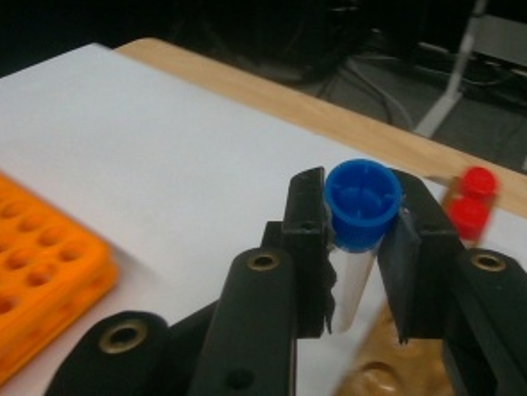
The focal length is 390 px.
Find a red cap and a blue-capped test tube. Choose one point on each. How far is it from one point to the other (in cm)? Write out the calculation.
Red cap: pixel (469, 211), depth ≈ 19.7 cm
Blue-capped test tube: pixel (364, 188), depth ≈ 9.1 cm
Offset in the image plane ≈ 6.9 cm
Depth offset = 19.7 − 9.1 = 10.6 cm
Straight-line distance = √(offset in the image plane² + depth offset²) = √(6.9² + 10.6²) = 12.6 cm
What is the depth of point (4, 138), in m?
0.416
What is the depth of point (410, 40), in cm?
168.1
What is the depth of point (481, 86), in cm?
189.2
